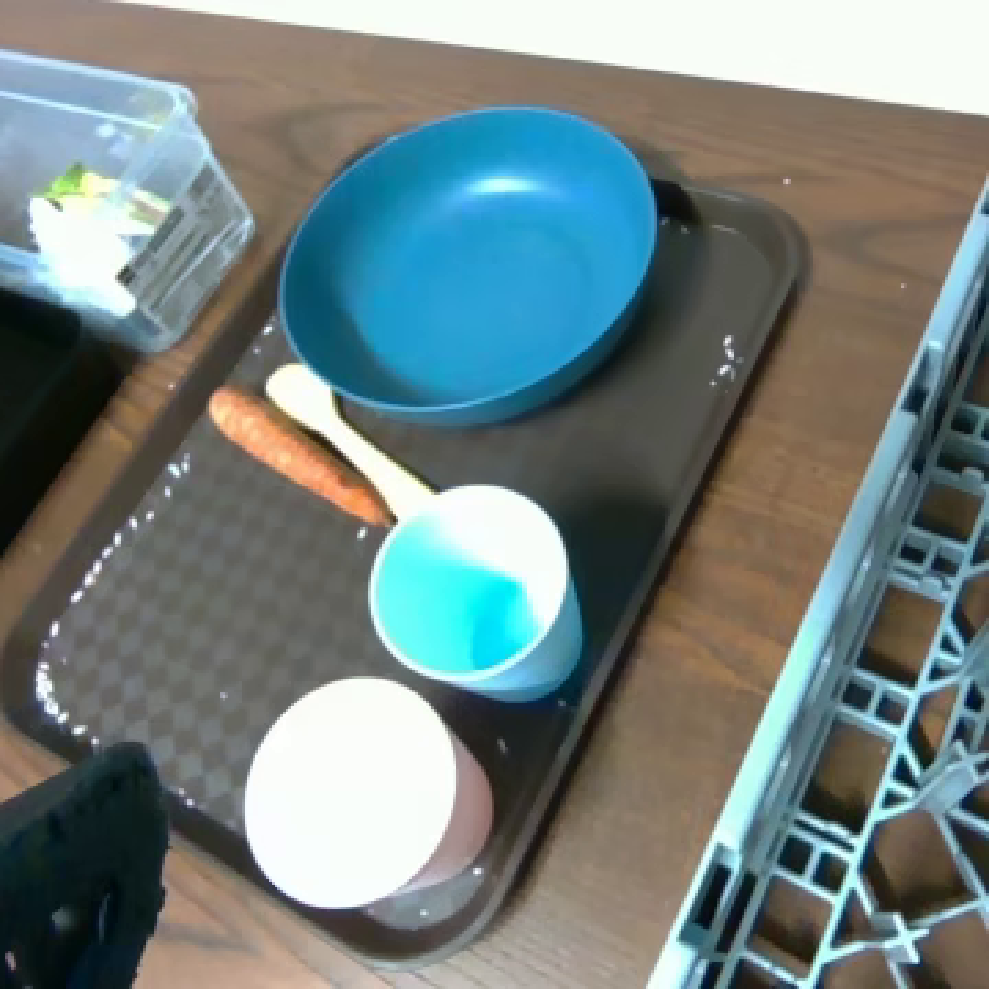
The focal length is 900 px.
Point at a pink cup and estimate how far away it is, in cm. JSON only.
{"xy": [364, 784], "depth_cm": 31.0}
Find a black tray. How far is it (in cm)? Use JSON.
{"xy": [193, 619], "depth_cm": 45.0}
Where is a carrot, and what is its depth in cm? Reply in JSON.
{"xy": [254, 424], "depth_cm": 46.4}
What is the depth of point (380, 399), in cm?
45.7
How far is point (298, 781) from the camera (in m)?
0.315
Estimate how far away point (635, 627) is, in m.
0.404
